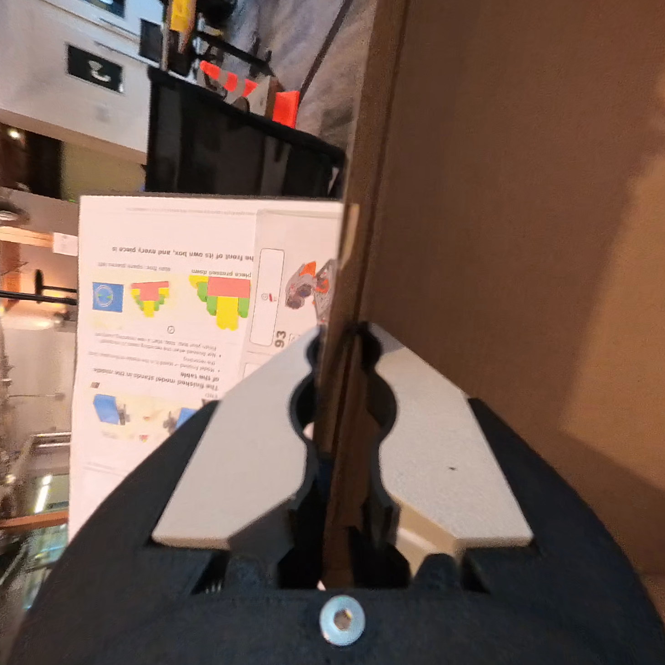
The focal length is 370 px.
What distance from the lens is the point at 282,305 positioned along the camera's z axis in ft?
0.894

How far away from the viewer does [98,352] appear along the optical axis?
12.54 inches

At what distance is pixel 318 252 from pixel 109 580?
23.3 centimetres

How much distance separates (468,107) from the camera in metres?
0.152

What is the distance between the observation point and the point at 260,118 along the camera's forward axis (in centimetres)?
122.1

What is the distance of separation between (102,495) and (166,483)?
0.317 metres

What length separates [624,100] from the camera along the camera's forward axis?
0.520ft

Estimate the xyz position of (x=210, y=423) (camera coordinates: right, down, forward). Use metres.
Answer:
(-0.029, 0.022, 0.086)

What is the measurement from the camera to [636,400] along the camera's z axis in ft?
0.580

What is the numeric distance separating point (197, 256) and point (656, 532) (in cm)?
34.9

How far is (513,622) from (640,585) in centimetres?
2.4

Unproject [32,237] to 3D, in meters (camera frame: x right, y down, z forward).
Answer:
(-4.083, -1.220, 5.280)

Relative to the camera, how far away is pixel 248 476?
0.072 meters

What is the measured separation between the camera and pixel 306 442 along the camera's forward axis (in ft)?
0.272

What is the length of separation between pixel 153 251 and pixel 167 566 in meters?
0.292

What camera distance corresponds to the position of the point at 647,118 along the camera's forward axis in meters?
0.160

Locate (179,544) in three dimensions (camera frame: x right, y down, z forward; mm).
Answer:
(-26, 37, 60)
